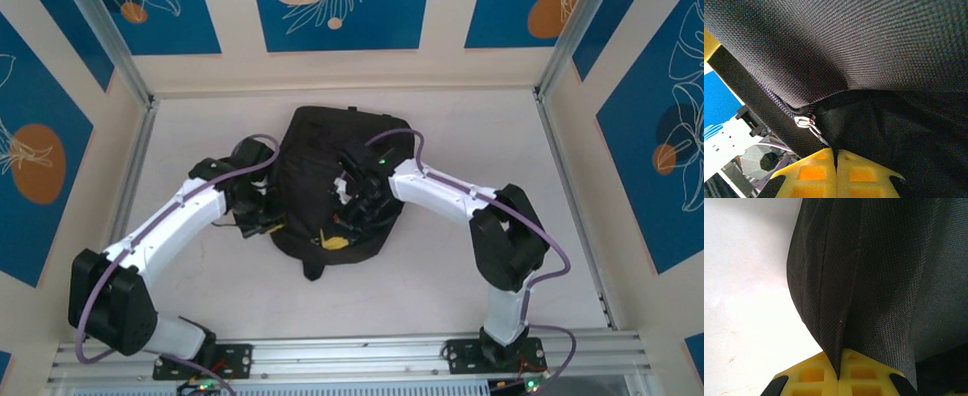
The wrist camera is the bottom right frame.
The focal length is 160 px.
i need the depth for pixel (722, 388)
21.5 cm

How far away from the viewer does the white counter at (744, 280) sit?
17.3 cm

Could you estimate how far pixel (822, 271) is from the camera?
7.7 cm

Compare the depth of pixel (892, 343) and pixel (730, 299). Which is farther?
pixel (730, 299)

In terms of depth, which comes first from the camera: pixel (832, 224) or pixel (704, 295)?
pixel (832, 224)

